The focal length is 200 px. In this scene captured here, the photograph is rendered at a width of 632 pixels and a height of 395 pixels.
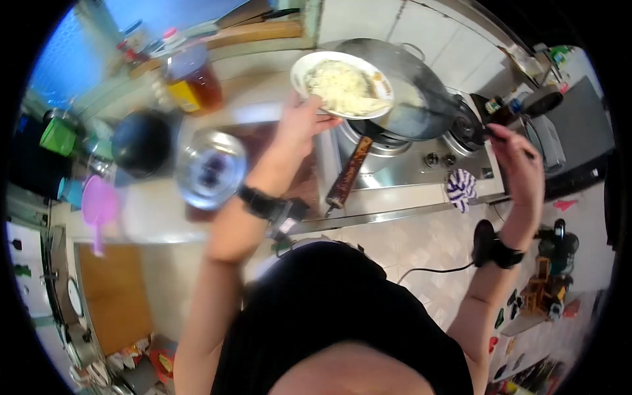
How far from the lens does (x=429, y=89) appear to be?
0.501m

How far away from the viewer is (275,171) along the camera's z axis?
0.270 m

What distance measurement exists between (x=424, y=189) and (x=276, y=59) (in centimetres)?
73.3

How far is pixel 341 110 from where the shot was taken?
320 mm

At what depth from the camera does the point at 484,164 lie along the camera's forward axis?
2.134 ft

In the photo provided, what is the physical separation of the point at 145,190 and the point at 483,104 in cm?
177.1

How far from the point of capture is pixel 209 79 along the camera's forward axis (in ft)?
1.535

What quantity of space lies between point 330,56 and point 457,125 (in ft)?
2.013

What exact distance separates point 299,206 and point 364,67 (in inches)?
14.71

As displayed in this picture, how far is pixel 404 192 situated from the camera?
57.5 cm

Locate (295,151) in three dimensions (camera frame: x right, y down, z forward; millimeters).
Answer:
(-26, -66, 269)

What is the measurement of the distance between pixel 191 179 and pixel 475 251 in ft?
2.255

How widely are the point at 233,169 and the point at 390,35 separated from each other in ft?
2.220

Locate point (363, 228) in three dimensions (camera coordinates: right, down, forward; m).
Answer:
(0.352, 0.204, 1.395)

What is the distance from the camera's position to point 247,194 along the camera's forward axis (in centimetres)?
26.9

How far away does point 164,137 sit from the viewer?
0.532 m

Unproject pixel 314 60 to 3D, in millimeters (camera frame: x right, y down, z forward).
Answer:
(0, -292, 349)

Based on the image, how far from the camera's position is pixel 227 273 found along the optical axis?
0.244m
